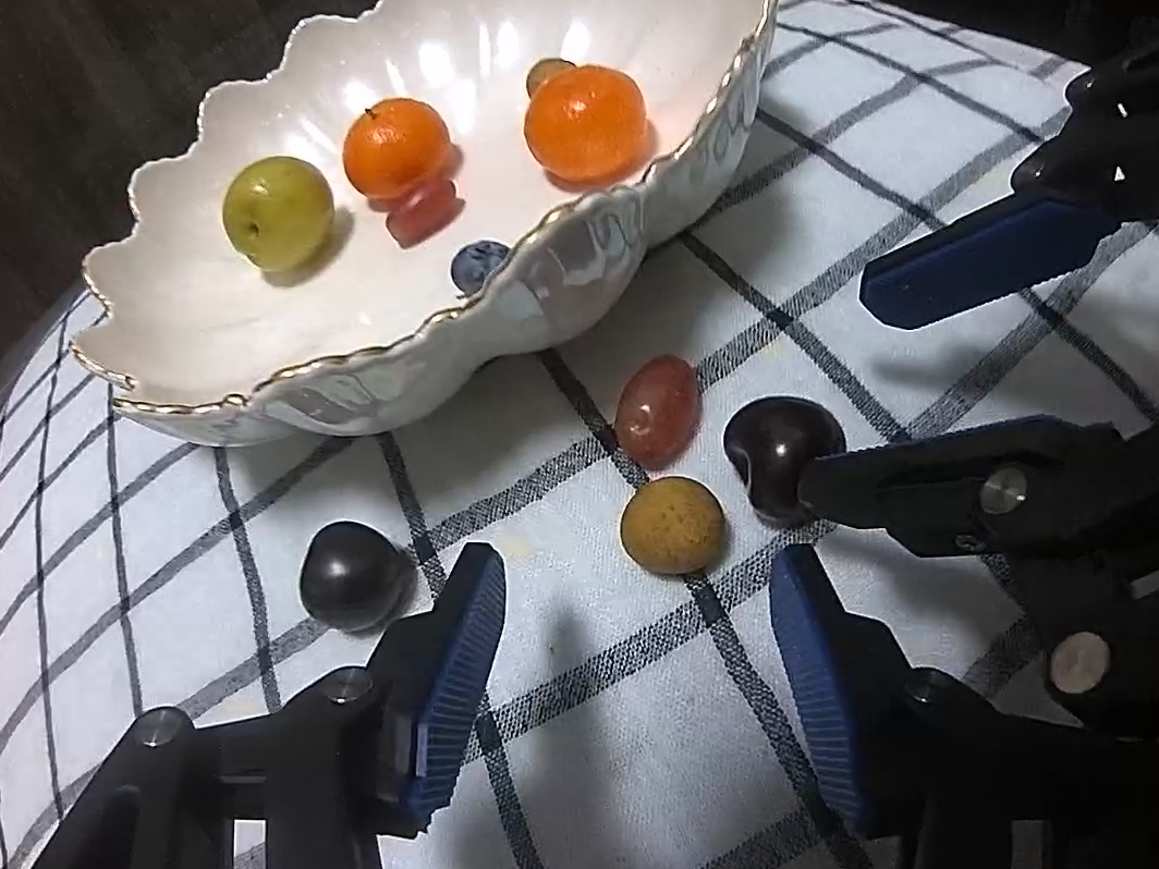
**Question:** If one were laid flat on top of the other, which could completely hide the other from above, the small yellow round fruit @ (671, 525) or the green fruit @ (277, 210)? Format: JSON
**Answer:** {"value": "the green fruit"}

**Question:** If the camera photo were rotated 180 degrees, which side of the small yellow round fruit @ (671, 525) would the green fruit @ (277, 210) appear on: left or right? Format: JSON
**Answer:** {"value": "right"}

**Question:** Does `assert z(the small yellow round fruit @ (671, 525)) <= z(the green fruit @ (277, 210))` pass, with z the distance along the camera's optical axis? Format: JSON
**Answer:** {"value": "yes"}

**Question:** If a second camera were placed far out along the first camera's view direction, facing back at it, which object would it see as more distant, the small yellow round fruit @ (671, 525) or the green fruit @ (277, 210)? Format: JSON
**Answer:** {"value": "the small yellow round fruit"}

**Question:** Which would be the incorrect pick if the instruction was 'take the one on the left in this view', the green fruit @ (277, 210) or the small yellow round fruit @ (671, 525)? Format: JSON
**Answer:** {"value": "the small yellow round fruit"}

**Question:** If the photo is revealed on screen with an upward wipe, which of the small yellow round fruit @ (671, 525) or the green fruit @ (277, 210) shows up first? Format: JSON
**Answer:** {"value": "the small yellow round fruit"}

